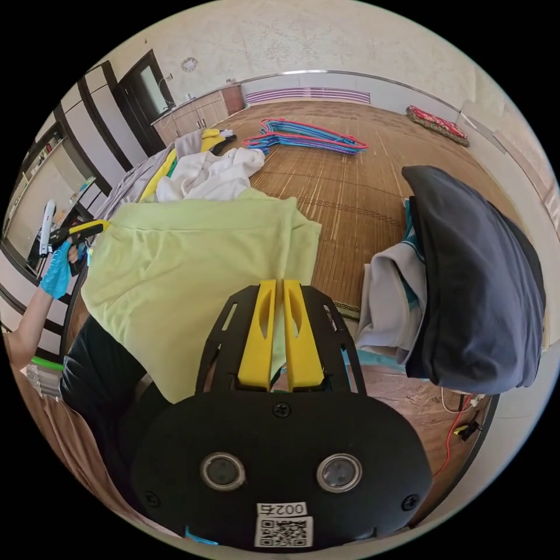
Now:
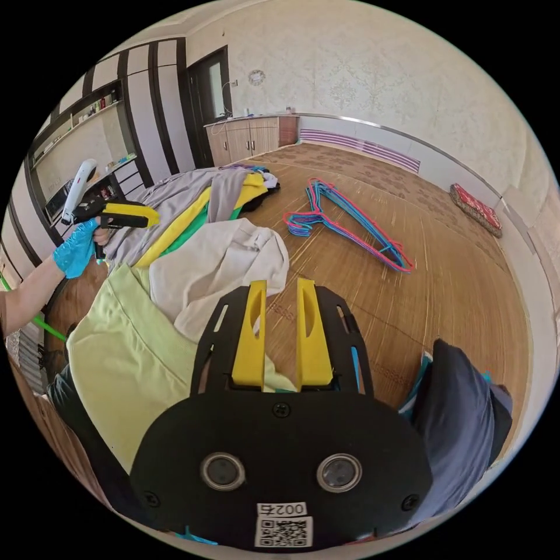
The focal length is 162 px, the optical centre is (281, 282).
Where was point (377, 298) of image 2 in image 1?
[342, 172]
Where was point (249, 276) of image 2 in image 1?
[221, 177]
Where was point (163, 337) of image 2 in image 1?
[156, 251]
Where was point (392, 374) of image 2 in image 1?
[380, 217]
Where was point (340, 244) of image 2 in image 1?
[298, 150]
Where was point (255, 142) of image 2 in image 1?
[204, 119]
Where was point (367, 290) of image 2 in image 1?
[331, 169]
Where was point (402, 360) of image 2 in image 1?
[386, 207]
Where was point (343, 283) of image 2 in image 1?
[307, 169]
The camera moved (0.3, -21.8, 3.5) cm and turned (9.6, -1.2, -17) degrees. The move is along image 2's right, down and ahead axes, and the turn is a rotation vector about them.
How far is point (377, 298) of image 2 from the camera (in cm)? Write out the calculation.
Match in image 1: (342, 172)
Lens distortion: too large to triangulate
Depth by eye ≈ 37.7 cm
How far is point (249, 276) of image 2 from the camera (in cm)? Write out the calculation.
Match in image 1: (221, 177)
Lens distortion: too large to triangulate
Depth by eye ≈ 34.7 cm
